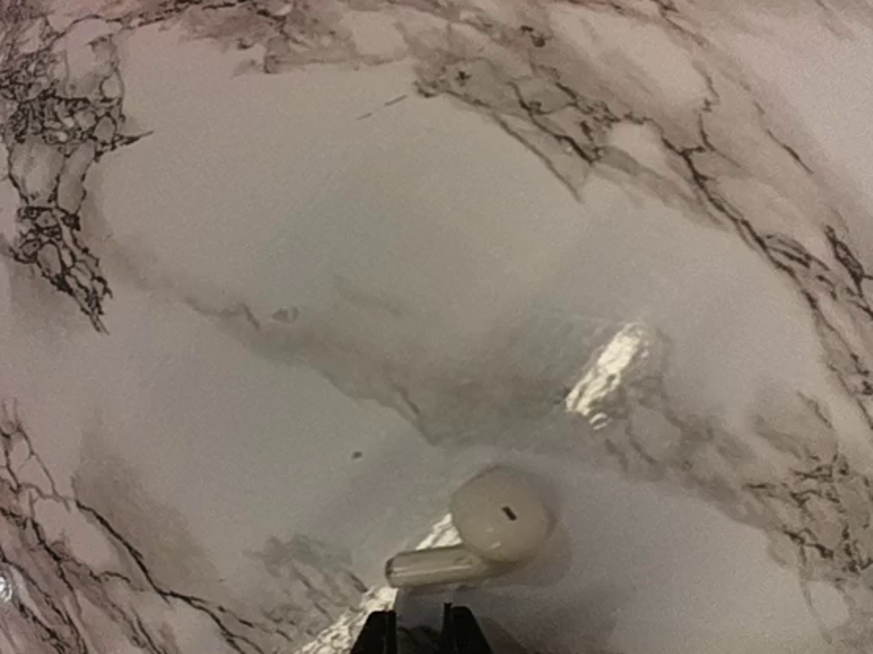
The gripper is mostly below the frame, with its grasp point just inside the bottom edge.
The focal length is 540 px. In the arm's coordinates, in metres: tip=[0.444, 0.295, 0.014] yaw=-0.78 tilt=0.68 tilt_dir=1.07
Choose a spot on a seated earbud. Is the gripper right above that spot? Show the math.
Seated earbud: at (499, 513)
Going straight down, the gripper lands at: (423, 629)
Error right in the picture: about 0.015 m
Error up in the picture: about 0.023 m
Picture right, in the arm's axes = (cos(yaw), sin(yaw)) = (cos(-0.78), sin(-0.78)) = (0.711, -0.703)
Picture up, in the arm's axes = (-sin(yaw), cos(yaw)) = (0.703, 0.711)
Move = error right * picture right + error up * picture up = 0.015 * (0.711, -0.703) + 0.023 * (0.703, 0.711) = (0.027, 0.006) m
Goal = tip + move = (0.444, 0.295) + (0.027, 0.006) = (0.471, 0.301) m
Distance to move = sqrt(0.027^2 + 0.006^2) = 0.028 m
Lined up (within 0.02 m)? 0.028 >= 0.02, so no
